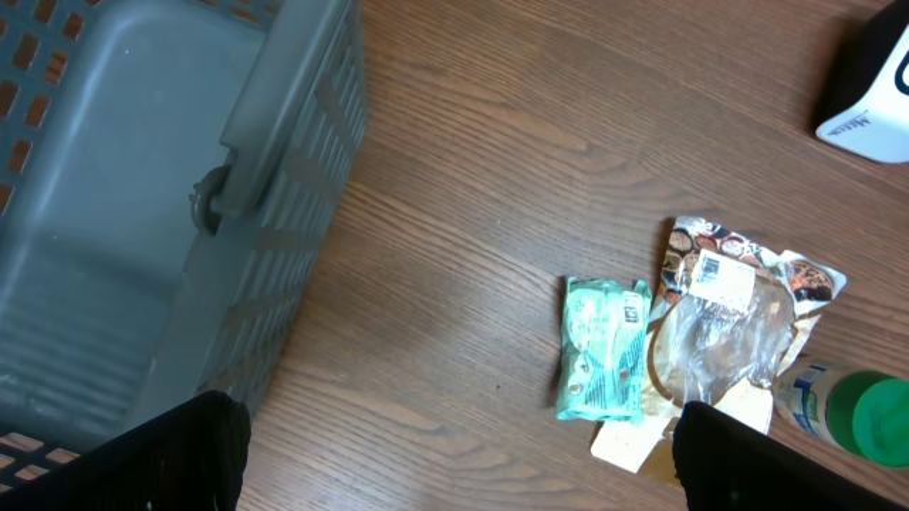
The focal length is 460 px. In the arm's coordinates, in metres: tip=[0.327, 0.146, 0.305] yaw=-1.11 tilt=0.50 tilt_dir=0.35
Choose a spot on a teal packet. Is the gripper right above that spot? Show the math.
Teal packet: pixel (607, 307)
Spot straight below the gripper: (434, 309)
Error right in the image ≈ 0.146 m
Error up in the image ≈ 0.004 m
Image right, in the arm's axes = (cos(yaw), sin(yaw)) = (cos(-1.11), sin(-1.11)) = (0.445, -0.896)
Image up, in the arm's axes = (-sin(yaw), cos(yaw)) = (0.896, 0.445)
Move = error right * image right + error up * image up = 0.146 * (0.445, -0.896) + 0.004 * (0.896, 0.445) = (0.069, -0.129) m
Target = tip + move = (0.327, 0.146) + (0.069, -0.129) = (0.396, 0.017) m
Distance to move = sqrt(0.069^2 + (-0.129)^2) = 0.146 m
Lined up (within 0.02 m)? 0.146 >= 0.02, so no
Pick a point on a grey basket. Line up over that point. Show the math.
Grey basket: pixel (185, 104)
Spot straight below the gripper: (434, 309)
Error right in the image ≈ -0.210 m
Error up in the image ≈ 0.171 m
Image right, in the arm's axes = (cos(yaw), sin(yaw)) = (cos(-1.11), sin(-1.11)) = (0.445, -0.896)
Image up, in the arm's axes = (-sin(yaw), cos(yaw)) = (0.896, 0.445)
Move = error right * image right + error up * image up = -0.210 * (0.445, -0.896) + 0.171 * (0.896, 0.445) = (0.060, 0.264) m
Target = tip + move = (0.327, 0.146) + (0.060, 0.264) = (0.387, 0.410) m
Distance to move = sqrt(0.060^2 + 0.264^2) = 0.271 m
Lined up before the move (within 0.02 m)? 0.271 >= 0.02, so no
